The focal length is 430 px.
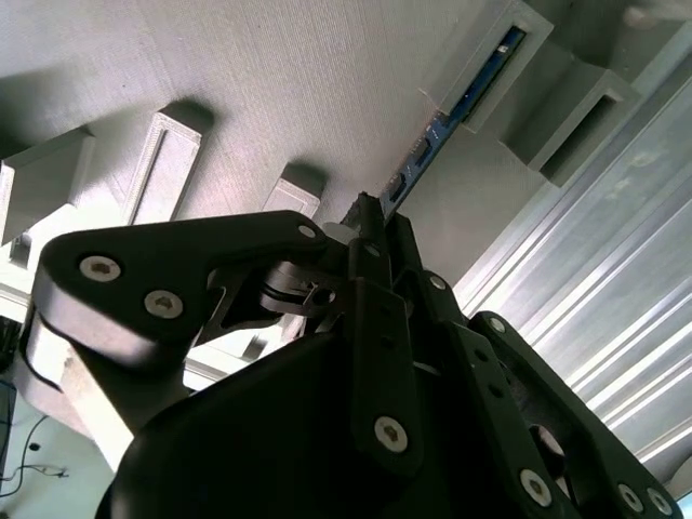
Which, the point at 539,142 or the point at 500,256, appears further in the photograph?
the point at 500,256

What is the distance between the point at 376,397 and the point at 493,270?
0.138m

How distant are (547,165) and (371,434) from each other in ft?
0.378

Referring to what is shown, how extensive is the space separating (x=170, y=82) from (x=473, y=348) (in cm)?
13.2

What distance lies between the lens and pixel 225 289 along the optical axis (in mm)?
98

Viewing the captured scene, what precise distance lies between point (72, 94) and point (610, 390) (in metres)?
0.288

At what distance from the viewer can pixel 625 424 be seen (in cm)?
24.5

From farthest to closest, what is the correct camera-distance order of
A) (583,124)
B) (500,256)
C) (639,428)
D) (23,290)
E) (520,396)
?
(639,428) > (23,290) > (500,256) > (583,124) > (520,396)

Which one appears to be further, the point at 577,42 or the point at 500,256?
the point at 500,256

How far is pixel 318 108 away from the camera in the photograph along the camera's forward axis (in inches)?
6.01

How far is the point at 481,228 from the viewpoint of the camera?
177mm

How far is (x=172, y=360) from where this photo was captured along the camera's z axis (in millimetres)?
72

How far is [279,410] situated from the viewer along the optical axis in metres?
0.070

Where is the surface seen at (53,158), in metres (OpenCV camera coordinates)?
(-0.100, -0.034, 0.146)

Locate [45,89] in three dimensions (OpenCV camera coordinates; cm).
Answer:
(-10.7, -6.0, 15.2)

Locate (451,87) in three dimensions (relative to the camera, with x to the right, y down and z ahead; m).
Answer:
(0.032, -0.050, 0.127)

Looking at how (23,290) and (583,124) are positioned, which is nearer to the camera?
(583,124)

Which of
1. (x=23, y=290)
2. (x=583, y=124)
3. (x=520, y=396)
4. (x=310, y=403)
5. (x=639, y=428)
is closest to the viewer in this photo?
(x=310, y=403)

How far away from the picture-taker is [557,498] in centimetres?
6.8

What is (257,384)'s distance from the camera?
0.072 metres

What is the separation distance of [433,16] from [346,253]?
82 mm

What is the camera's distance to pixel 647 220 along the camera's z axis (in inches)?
7.07

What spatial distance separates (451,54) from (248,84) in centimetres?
7.0
